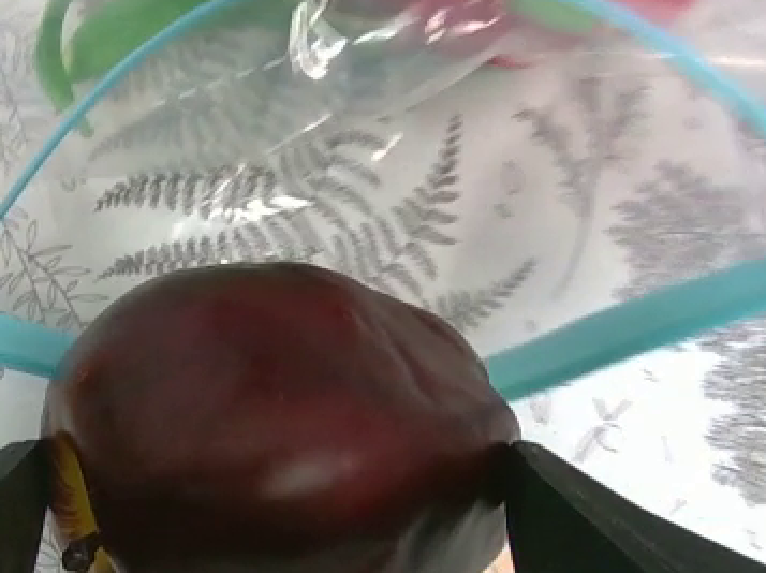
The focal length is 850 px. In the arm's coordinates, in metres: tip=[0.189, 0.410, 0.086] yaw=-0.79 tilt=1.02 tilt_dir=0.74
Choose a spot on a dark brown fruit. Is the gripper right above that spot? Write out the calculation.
Dark brown fruit: at (273, 410)
Where the gripper would land: (276, 463)
Error right in the picture ≈ -0.001 m
Error up in the picture ≈ 0.007 m
Picture right, in the arm's axes = (cos(yaw), sin(yaw)) = (cos(-0.79), sin(-0.79)) = (0.704, -0.710)
Picture up, in the arm's axes = (-sin(yaw), cos(yaw)) = (0.710, 0.704)
Move = error right * picture right + error up * picture up = -0.001 * (0.704, -0.710) + 0.007 * (0.710, 0.704) = (0.004, 0.006) m
Target = tip + move = (0.189, 0.410) + (0.004, 0.006) = (0.193, 0.416) m
Length of the move = sqrt(0.004^2 + 0.006^2) = 0.007 m
Lined up (within 0.02 m)? 0.007 < 0.02, so yes
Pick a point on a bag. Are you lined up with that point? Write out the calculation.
Bag: at (241, 196)
Where the gripper would land: (276, 463)
Error right in the picture ≈ -0.005 m
Error up in the picture ≈ 0.070 m
Picture right, in the arm's axes = (cos(yaw), sin(yaw)) = (cos(-0.79), sin(-0.79)) = (0.704, -0.710)
Picture up, in the arm's axes = (-sin(yaw), cos(yaw)) = (0.710, 0.704)
Move = error right * picture right + error up * picture up = -0.005 * (0.704, -0.710) + 0.070 * (0.710, 0.704) = (0.046, 0.053) m
Target = tip + move = (0.189, 0.410) + (0.046, 0.053) = (0.235, 0.463) m
Length of the move = sqrt(0.046^2 + 0.053^2) = 0.070 m
Lined up (within 0.02 m)? 0.070 >= 0.02, so no
